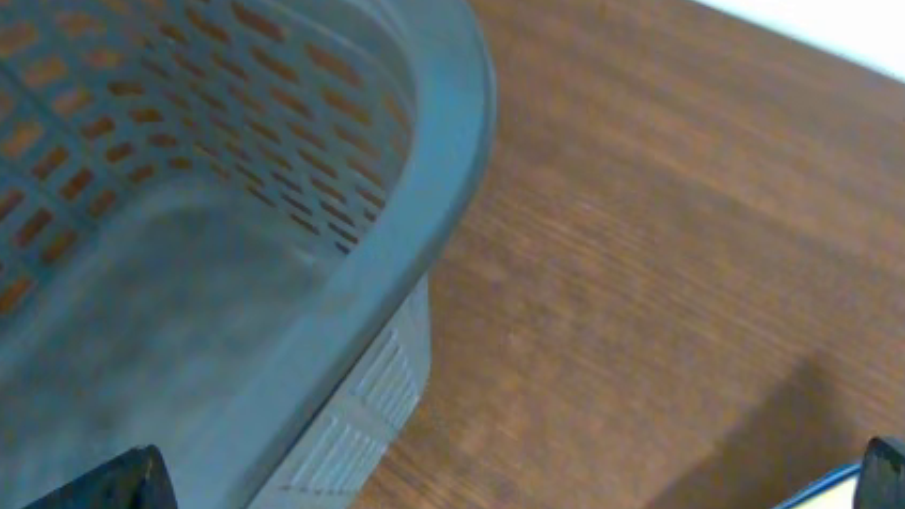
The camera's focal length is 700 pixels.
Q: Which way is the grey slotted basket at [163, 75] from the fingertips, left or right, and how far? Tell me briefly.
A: Estimate: 0.186 m to the left.
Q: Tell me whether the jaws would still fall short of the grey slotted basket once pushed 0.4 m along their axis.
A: no
